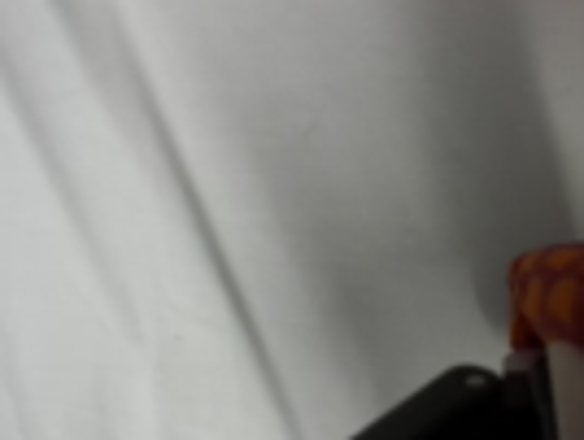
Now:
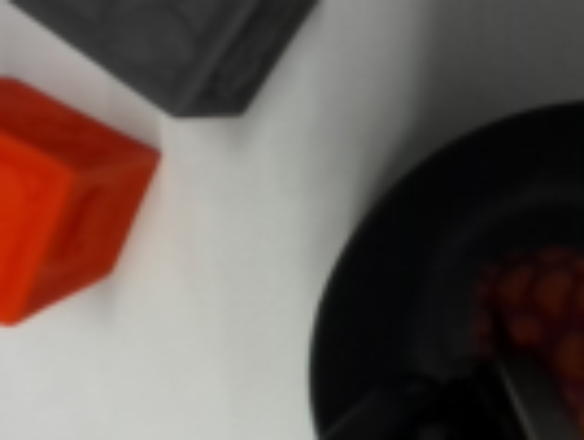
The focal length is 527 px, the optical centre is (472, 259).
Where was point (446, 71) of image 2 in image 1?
out of view
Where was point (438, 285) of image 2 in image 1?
out of view
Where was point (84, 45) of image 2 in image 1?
out of view
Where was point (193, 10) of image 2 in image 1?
out of view
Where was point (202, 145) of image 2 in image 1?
out of view
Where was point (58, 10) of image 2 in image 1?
out of view
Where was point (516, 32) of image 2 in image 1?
out of view
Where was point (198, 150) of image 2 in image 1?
out of view
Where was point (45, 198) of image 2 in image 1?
out of view
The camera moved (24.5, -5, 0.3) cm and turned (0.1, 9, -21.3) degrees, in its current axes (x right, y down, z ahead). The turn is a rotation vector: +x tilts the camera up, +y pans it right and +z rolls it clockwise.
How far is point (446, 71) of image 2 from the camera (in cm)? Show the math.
Match in image 1: out of view, so can't triangulate
Depth by eye ≈ 19.3 cm
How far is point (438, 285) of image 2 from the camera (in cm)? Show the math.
Match in image 1: out of view, so can't triangulate
Depth by eye ≈ 20.7 cm
